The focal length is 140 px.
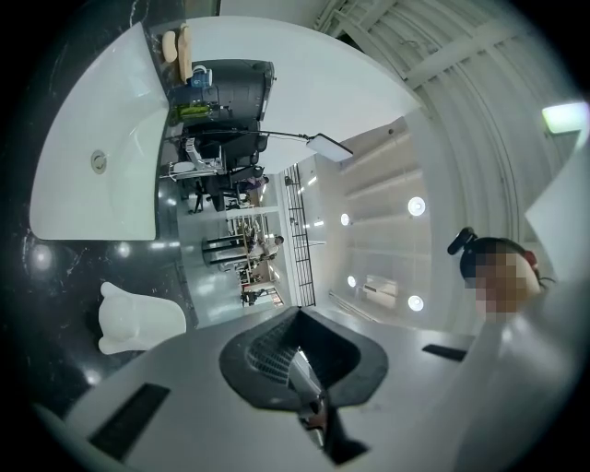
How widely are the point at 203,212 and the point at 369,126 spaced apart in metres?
3.720

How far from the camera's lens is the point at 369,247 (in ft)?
18.639

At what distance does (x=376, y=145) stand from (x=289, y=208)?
4611 millimetres

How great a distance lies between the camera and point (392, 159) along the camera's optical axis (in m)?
4.110

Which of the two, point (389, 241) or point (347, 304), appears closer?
point (389, 241)

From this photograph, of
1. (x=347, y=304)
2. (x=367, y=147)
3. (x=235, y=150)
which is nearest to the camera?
(x=235, y=150)

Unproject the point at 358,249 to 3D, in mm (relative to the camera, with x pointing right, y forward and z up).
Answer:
(2951, 6281, -553)

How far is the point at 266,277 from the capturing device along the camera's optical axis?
7.110 metres

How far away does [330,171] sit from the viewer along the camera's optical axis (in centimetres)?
658.1

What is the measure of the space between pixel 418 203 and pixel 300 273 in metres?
5.447

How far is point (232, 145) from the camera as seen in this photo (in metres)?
1.329

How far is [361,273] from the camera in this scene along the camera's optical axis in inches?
241.72

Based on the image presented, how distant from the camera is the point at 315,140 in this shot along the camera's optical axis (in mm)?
1103

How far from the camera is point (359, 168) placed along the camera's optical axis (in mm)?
5594

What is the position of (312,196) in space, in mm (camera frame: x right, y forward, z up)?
(801, 6748, 2042)

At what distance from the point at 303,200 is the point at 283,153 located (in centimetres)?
370.2

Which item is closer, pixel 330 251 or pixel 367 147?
pixel 367 147
